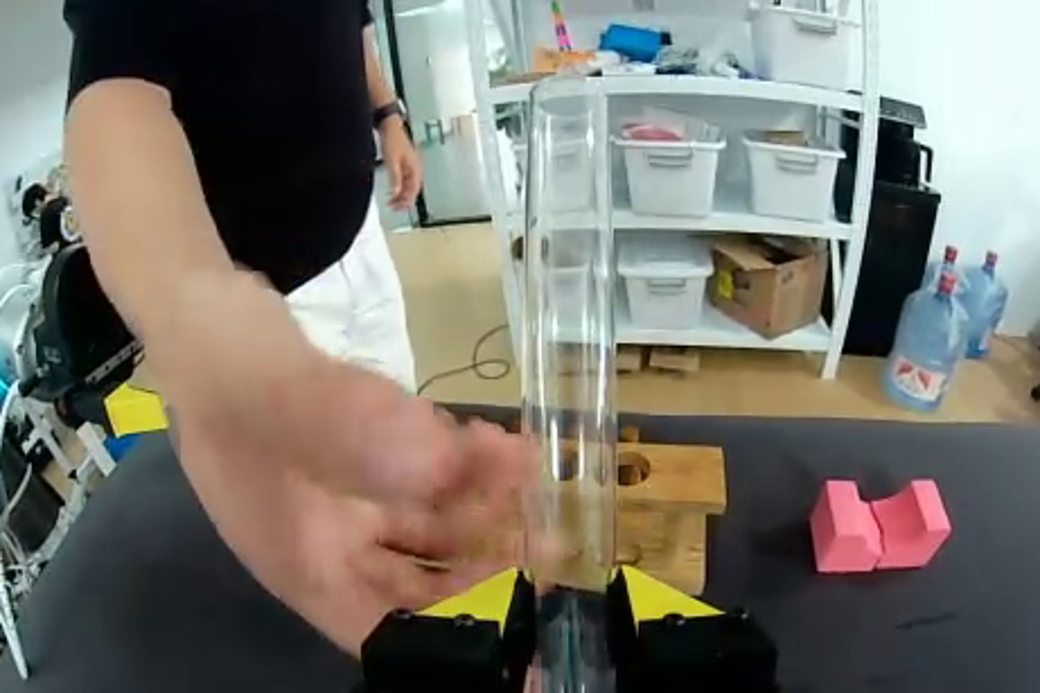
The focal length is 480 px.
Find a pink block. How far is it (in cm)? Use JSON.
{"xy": [842, 522], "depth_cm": 23.3}
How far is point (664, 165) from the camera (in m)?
1.186
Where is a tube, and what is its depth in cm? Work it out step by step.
Pixel: (571, 414)
Edges: (542, 460), (614, 460)
Size in the image = 614 - 542 = 72 px
Real size ≈ 1.6 cm
Depth = focal length · real size / size in the image = 480 · 1.6 / 72 = 10.7 cm
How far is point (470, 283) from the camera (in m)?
2.461
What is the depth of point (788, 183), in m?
1.185
